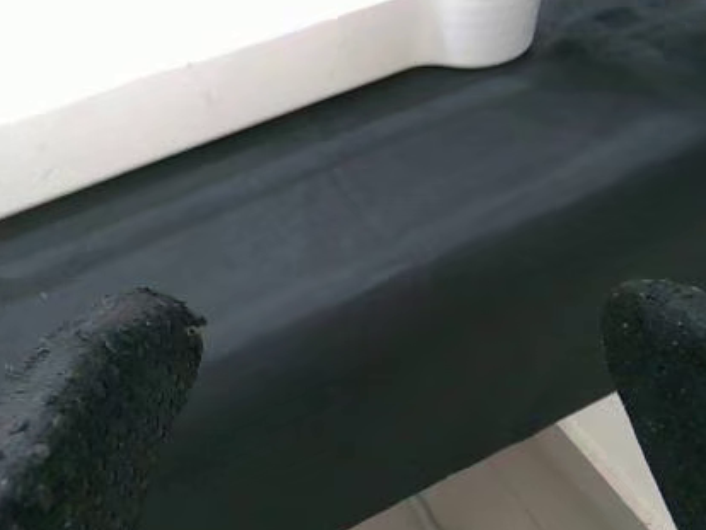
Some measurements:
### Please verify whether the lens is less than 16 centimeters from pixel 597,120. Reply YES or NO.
NO.

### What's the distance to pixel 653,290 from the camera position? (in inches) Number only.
3.7

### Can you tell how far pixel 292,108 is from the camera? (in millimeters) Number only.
264

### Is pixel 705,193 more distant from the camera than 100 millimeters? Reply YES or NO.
YES.

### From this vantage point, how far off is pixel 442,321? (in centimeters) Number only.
21.4

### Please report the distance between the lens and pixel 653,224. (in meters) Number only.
0.236

